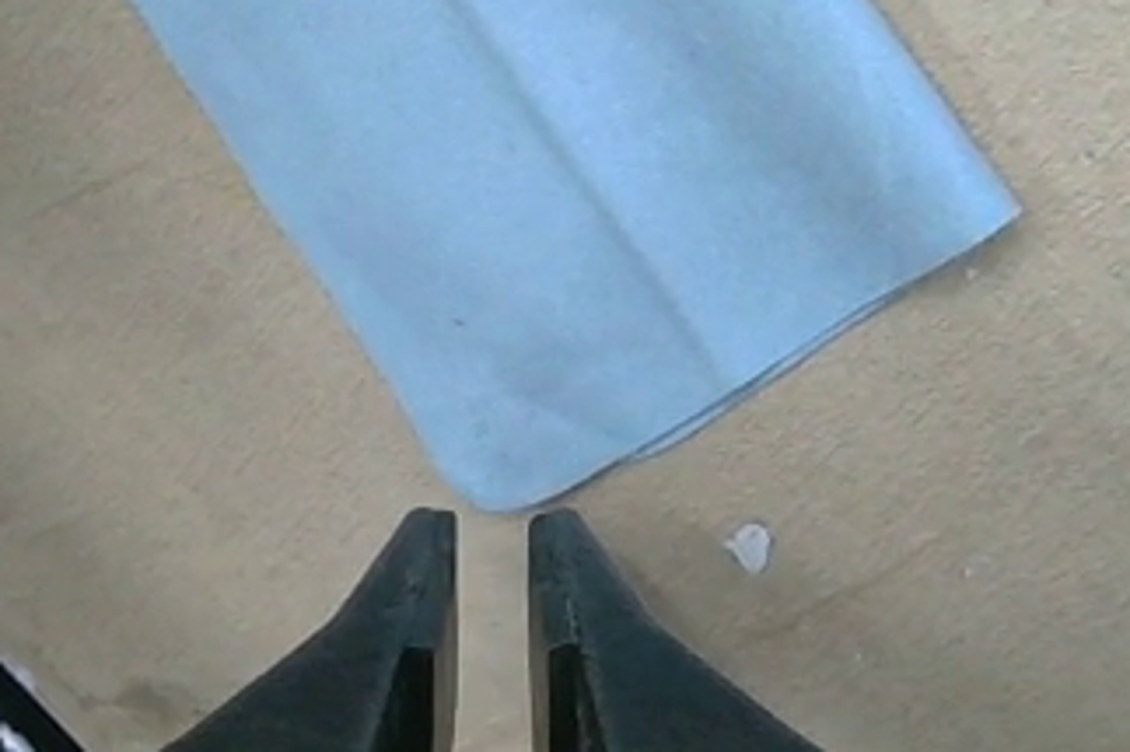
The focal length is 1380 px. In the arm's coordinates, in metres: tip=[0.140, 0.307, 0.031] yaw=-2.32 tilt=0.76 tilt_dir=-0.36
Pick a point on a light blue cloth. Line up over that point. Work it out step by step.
Light blue cloth: pixel (505, 15)
Going straight down, the gripper lands at: (546, 493)
Offset right in the image ≈ -0.004 m
Offset up in the image ≈ 0.056 m
Image right, in the arm's axes = (cos(yaw), sin(yaw)) = (cos(-2.32), sin(-2.32)) = (-0.681, -0.732)
Image up, in the arm's axes = (-sin(yaw), cos(yaw)) = (0.732, -0.681)
Move = offset right × image right + offset up × image up = -0.004 × (-0.681, -0.732) + 0.056 × (0.732, -0.681) = (0.044, -0.035) m
Target = tip + move = (0.140, 0.307) + (0.044, -0.035) = (0.184, 0.272) m
Length of the move = √(0.044² + (-0.035)²) = 0.056 m
Lined up already (within 0.02 m)? 0.056 ≥ 0.02, so no
